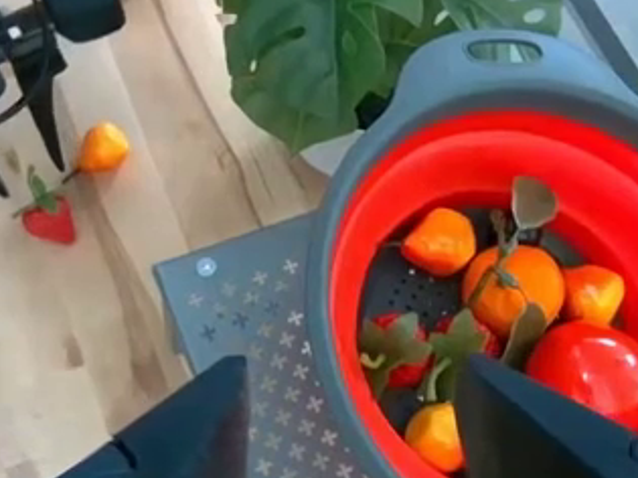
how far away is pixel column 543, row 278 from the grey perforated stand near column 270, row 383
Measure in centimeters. about 13.0 cm
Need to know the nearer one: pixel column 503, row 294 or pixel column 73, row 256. pixel column 503, row 294
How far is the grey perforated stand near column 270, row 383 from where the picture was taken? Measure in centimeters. about 29.4 cm
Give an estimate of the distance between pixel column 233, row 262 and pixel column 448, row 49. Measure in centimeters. about 13.3 cm
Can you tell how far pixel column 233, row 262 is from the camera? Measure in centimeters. about 31.2 cm
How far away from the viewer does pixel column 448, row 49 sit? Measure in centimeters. about 27.7 cm
